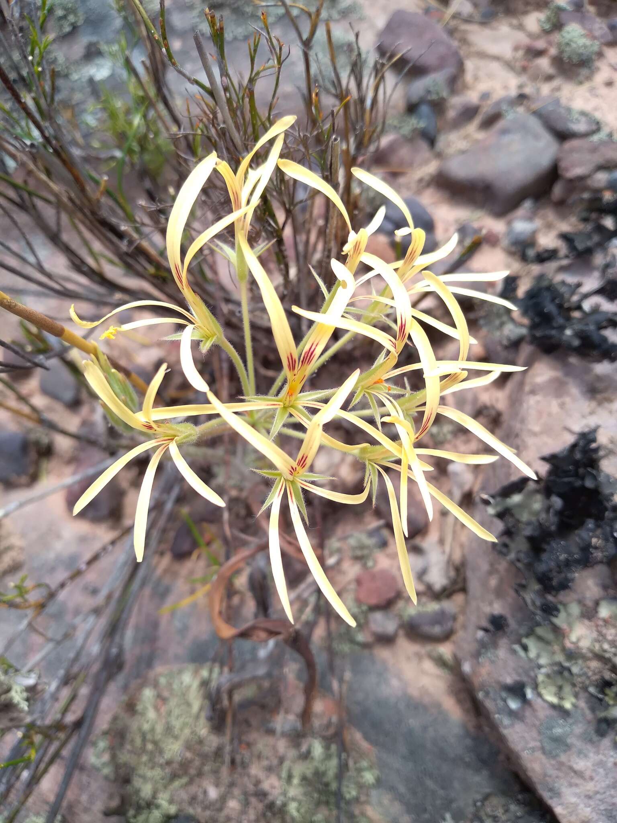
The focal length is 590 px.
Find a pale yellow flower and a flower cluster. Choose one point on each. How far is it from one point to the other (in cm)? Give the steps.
Pale yellow flower: at (159, 441), depth ≈ 13.2 cm
Flower cluster: at (305, 360), depth ≈ 11.9 cm
Offset across the image ≈ 3.7 cm
Depth offset = 13.2 - 11.9 = 1.3 cm
Total distance = sqrt(offset across the image^2 + depth offset^2) = sqrt(3.7^2 + 1.3^2) = 3.9 cm
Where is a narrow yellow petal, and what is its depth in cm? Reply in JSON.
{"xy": [272, 311], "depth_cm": 11.1}
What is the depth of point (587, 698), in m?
0.177
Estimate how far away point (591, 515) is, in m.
0.177
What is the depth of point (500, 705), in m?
0.187
